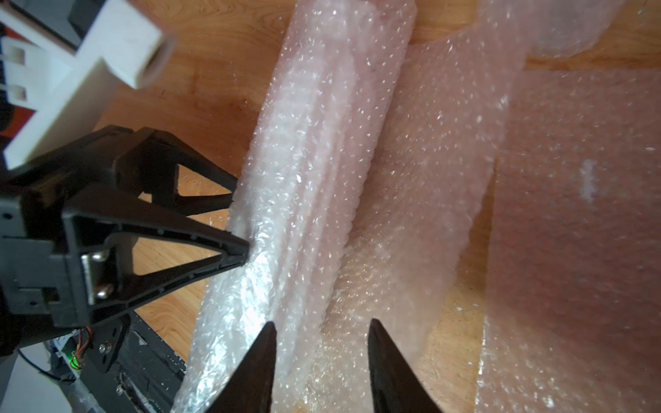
### Measure the gap from the fingertips to the bubble wrap at column 572, row 353.
172 millimetres

